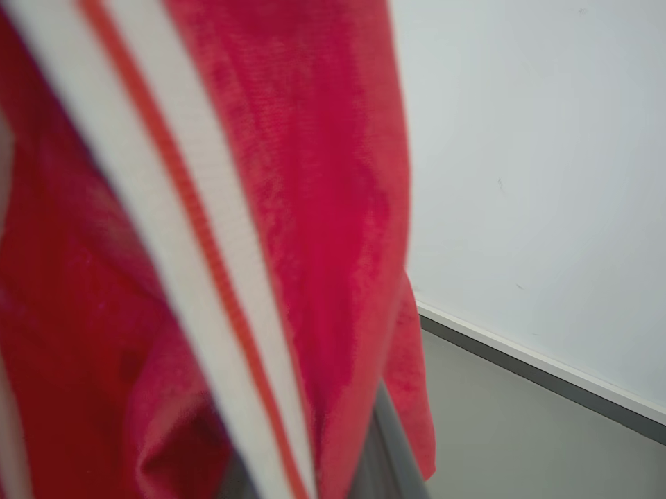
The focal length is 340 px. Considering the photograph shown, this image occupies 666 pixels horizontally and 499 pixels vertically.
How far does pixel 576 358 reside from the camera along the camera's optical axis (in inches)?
23.83

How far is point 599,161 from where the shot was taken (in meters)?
0.48

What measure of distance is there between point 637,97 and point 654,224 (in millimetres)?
172

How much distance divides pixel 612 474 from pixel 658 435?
0.13m

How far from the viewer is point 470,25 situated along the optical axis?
523mm

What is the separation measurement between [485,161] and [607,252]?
23.3cm

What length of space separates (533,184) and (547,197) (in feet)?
0.10

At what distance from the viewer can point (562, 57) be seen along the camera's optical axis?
0.46 metres

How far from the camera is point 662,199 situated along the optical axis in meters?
0.44

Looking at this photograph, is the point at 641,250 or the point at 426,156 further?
the point at 426,156

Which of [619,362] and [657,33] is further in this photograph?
[619,362]

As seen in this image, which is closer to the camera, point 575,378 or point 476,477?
point 476,477

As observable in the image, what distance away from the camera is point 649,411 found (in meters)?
0.54

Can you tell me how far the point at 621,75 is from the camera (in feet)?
1.40

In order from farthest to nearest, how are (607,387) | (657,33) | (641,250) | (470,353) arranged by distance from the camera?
(470,353) → (607,387) → (641,250) → (657,33)

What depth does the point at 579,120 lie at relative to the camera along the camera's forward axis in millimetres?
477

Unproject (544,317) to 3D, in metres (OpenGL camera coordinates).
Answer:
(0.393, -0.126, -0.623)

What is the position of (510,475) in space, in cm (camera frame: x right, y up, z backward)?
(27.6, -35.1, -49.3)

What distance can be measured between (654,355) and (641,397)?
0.09 meters

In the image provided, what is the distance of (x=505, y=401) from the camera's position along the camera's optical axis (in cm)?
60.7

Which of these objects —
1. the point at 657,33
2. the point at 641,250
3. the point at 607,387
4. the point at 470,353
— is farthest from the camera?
the point at 470,353

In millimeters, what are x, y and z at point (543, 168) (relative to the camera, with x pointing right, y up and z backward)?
(323, 124, -530)

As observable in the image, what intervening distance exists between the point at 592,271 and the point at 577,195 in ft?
0.42
